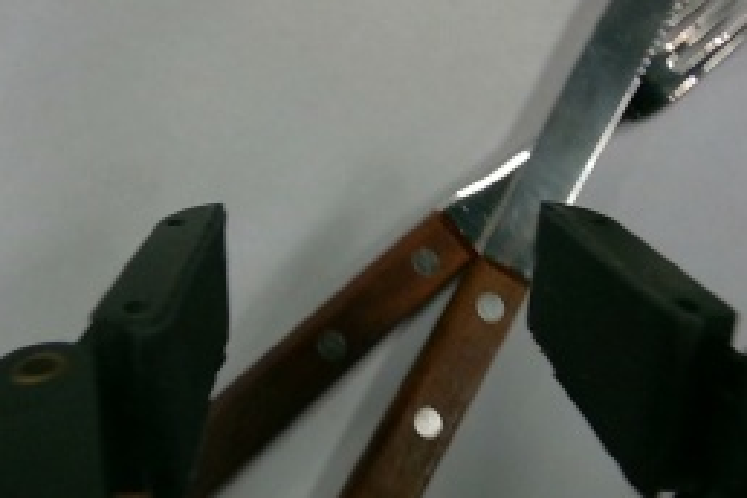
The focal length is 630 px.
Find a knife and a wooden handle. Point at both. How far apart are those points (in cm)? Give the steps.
Knife: at (473, 238), depth ≈ 13.8 cm
Wooden handle: at (395, 467), depth ≈ 12.7 cm
Difference in the image plane ≈ 4.9 cm
Depth difference = 13.8 − 12.7 = 1.1 cm
Distance = √(difference in the image plane² + depth difference²) = √(4.9² + 1.1²) = 5.0 cm
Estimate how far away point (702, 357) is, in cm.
6.8
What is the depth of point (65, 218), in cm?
14.1
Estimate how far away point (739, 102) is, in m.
0.15
